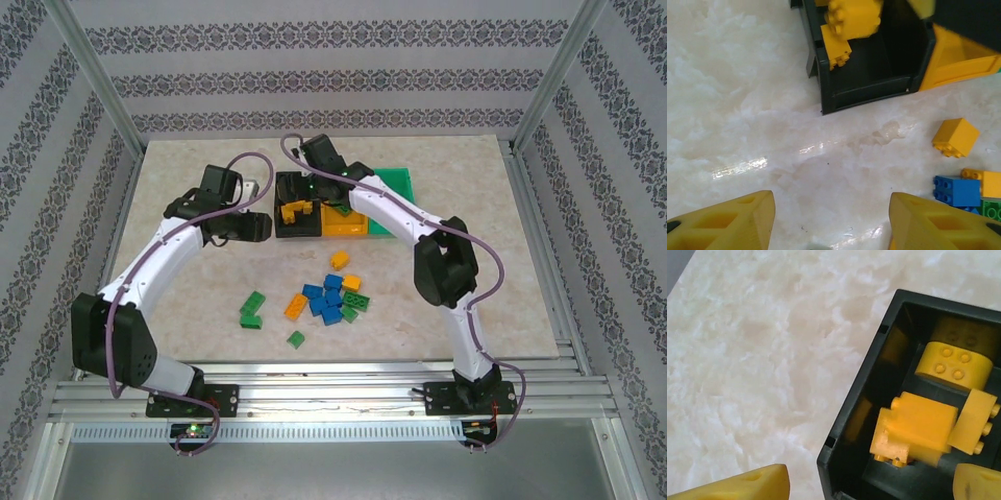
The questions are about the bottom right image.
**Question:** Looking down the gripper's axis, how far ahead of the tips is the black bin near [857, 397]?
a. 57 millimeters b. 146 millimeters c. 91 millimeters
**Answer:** c

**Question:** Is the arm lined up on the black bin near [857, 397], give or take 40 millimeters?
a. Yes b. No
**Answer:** a

